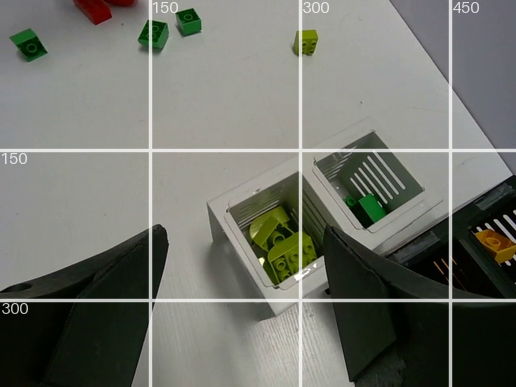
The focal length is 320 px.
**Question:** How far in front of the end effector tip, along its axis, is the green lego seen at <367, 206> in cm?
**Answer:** 12.7

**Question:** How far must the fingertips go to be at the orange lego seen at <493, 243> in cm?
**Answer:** 31.5

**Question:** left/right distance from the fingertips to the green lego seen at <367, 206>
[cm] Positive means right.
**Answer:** 12.3

